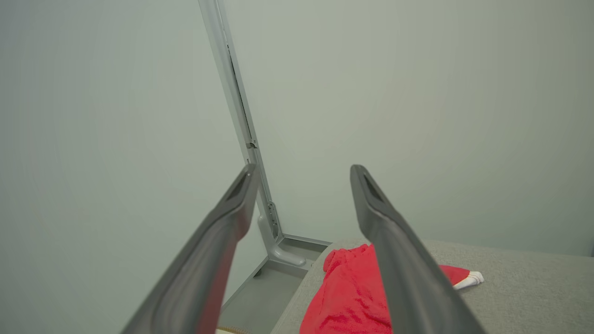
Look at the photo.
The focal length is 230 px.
For point (198,189) versus the garment at (348,292), closer to the camera is the garment at (348,292).
For point (410,277) versus point (342,143), closer to the camera is point (410,277).
For point (298,140) versus point (334,272), closer to the camera is point (334,272).
For point (539,195) versus point (246,104), closer to the camera is point (539,195).
